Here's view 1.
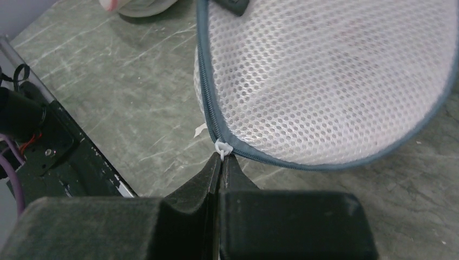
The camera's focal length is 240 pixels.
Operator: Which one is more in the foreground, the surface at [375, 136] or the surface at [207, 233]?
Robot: surface at [207, 233]
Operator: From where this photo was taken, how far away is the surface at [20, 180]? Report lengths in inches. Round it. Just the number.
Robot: 14
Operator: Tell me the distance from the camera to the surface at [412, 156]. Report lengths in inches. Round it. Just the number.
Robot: 10
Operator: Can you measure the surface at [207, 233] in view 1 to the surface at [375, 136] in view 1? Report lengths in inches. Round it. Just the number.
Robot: 5
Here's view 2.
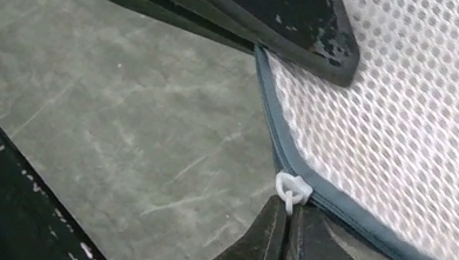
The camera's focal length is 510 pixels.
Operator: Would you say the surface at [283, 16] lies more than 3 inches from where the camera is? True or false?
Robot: True
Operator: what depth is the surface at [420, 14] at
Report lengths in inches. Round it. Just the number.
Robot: 6
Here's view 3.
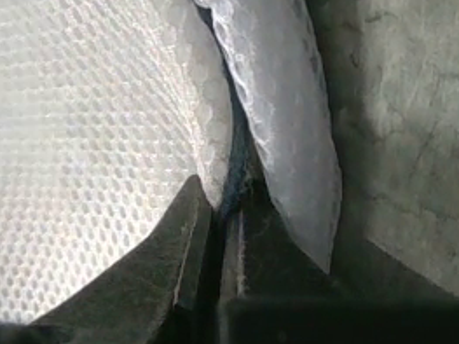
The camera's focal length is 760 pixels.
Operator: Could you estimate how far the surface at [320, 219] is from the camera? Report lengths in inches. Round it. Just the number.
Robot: 5
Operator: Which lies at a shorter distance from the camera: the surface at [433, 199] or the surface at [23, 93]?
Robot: surface at [433, 199]
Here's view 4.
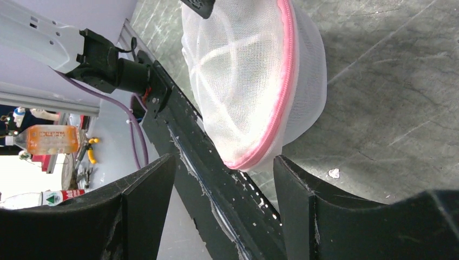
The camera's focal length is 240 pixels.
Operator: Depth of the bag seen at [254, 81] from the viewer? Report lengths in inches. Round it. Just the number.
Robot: 6
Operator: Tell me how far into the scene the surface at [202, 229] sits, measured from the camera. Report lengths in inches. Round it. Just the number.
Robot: 13
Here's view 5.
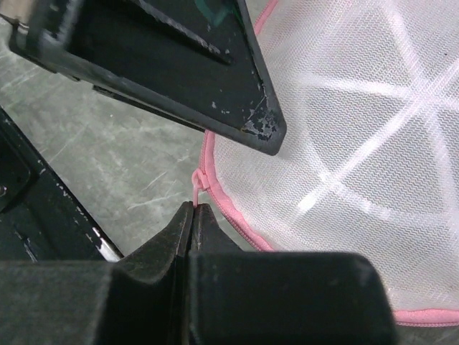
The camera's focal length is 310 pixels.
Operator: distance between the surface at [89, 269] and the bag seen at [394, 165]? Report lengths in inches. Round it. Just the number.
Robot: 5
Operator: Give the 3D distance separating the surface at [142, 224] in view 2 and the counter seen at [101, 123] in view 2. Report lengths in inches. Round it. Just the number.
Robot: 3
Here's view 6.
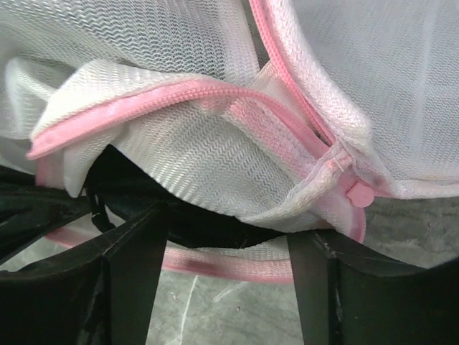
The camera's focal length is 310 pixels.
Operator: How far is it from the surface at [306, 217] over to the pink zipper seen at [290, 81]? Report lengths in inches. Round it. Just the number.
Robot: 2
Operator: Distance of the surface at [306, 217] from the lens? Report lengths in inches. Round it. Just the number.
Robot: 4
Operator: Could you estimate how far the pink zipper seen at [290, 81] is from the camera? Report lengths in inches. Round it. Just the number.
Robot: 4
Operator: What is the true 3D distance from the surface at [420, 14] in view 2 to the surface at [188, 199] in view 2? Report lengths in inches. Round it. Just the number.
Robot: 7
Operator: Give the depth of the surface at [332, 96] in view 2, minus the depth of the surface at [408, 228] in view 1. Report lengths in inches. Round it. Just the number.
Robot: -3
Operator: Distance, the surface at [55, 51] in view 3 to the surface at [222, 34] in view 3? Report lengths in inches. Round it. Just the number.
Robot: 2
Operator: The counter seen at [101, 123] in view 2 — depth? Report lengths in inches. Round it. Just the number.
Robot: 13
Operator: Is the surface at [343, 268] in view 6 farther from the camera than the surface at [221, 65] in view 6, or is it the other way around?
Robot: surface at [221, 65] in view 6
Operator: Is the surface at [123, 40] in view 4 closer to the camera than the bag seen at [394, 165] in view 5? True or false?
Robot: False
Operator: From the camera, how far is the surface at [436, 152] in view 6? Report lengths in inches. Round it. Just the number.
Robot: 5
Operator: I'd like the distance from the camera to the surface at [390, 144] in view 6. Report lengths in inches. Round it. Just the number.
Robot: 5
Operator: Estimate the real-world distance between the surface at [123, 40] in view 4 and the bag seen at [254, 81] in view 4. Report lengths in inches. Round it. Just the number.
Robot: 26
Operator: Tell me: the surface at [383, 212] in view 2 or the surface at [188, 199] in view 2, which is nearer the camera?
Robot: surface at [383, 212] in view 2
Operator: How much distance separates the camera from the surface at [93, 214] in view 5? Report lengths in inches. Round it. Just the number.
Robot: 11
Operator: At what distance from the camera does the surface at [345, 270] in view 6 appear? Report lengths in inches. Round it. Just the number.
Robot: 3
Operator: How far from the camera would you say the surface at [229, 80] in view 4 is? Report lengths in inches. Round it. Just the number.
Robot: 6
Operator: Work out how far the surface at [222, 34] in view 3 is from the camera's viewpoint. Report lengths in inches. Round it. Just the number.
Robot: 5
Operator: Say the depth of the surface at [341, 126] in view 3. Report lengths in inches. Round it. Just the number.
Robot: 5
